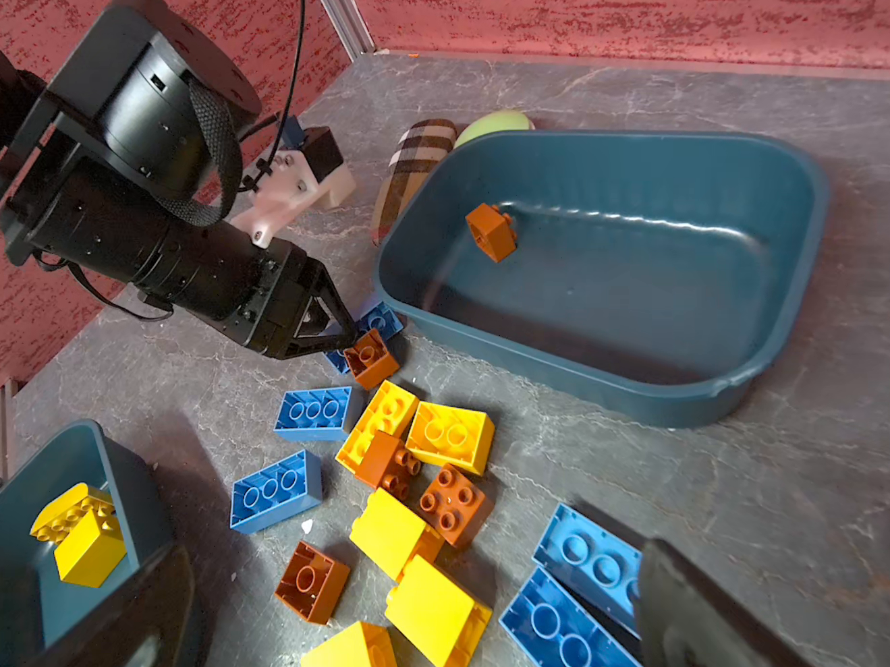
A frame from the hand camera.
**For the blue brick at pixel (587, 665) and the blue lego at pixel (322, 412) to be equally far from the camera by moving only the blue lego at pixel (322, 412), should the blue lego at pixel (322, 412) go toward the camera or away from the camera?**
toward the camera

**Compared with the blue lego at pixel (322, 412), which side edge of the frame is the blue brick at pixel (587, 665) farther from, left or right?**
left

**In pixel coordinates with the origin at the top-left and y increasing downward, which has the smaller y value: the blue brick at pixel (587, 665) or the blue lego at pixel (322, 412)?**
the blue lego

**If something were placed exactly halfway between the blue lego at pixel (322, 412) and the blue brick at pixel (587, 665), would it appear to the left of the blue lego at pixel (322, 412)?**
no

